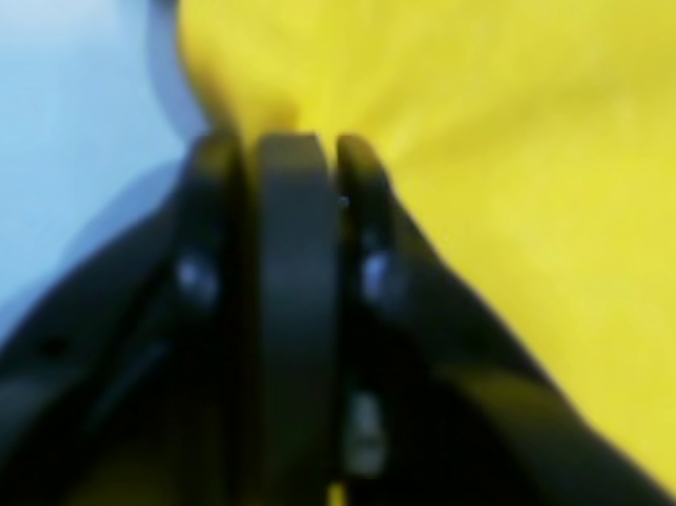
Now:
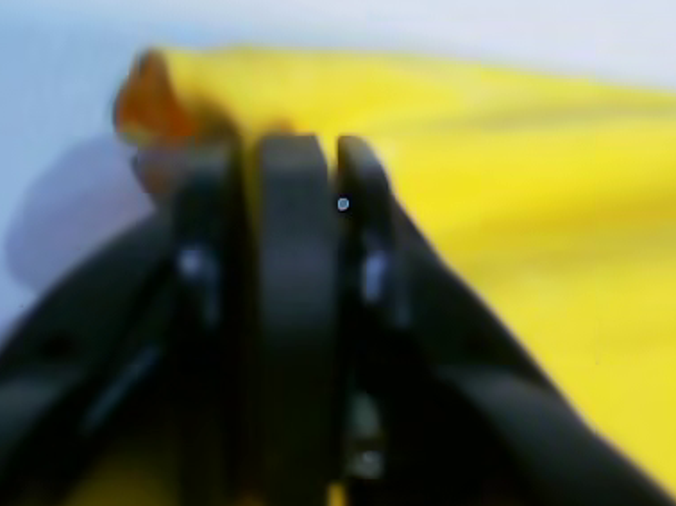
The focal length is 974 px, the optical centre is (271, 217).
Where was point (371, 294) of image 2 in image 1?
on the gripper
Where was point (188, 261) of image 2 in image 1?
on the gripper
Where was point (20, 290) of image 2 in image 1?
out of view
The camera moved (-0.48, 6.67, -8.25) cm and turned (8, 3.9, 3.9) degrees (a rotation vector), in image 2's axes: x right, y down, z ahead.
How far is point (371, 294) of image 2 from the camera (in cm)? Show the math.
Match in image 1: it moves with the camera, so can't triangulate
Estimated depth ≈ 9.2 cm
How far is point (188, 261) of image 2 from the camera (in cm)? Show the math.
Match in image 1: it moves with the camera, so can't triangulate
Estimated depth ≈ 9.5 cm
